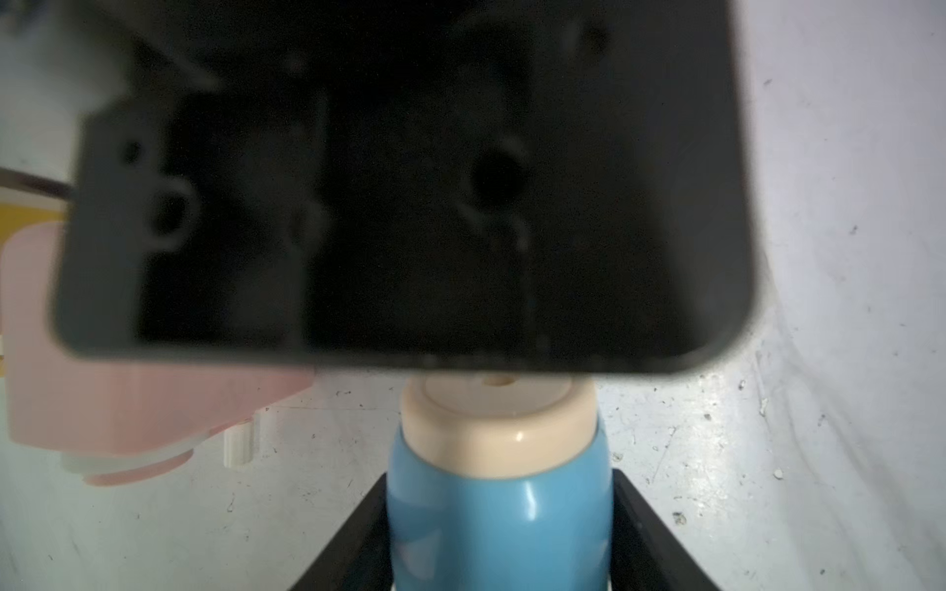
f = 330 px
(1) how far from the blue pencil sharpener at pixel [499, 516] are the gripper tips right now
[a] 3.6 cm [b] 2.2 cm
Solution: a
